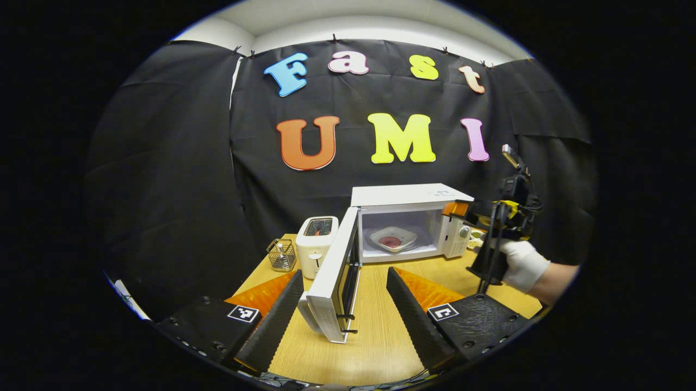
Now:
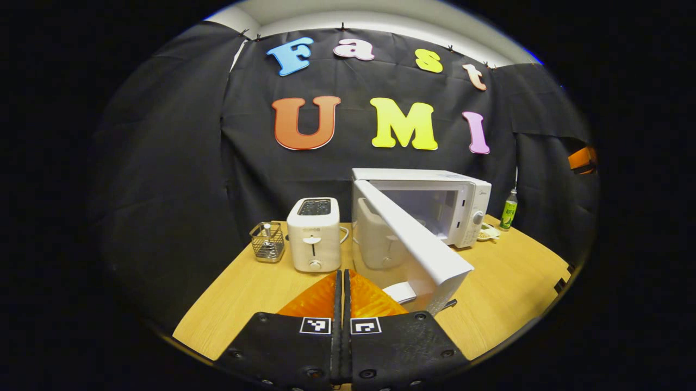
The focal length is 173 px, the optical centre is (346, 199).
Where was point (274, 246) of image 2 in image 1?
[287, 258]
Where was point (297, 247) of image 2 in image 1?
[304, 261]
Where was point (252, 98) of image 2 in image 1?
[256, 121]
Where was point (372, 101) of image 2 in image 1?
[369, 117]
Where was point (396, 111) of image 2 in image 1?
[393, 125]
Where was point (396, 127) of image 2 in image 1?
[394, 143]
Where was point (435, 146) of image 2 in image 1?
[433, 158]
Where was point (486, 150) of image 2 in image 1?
[485, 156]
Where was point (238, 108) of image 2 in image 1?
[245, 132]
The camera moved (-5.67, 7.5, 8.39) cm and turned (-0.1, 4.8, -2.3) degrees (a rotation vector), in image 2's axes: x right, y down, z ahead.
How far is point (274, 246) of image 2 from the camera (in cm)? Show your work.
Same point in image 1: (287, 258)
Lens distortion: too large to triangulate
Depth ≈ 43.6 cm
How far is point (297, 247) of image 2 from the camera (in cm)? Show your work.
Same point in image 1: (304, 261)
Lens distortion: too large to triangulate
Depth ≈ 38.4 cm
